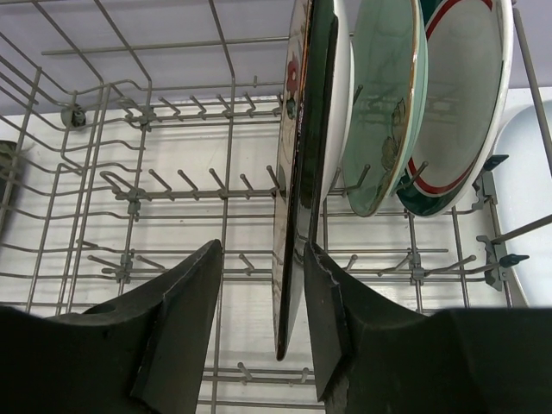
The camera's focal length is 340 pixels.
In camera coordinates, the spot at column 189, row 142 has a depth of 17 in.
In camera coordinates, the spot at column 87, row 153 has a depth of 17 in.
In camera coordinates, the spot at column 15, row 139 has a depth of 18 in.
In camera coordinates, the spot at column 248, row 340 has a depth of 14 in.
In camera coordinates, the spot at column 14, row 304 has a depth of 16 in.
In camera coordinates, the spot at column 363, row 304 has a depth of 3 in.
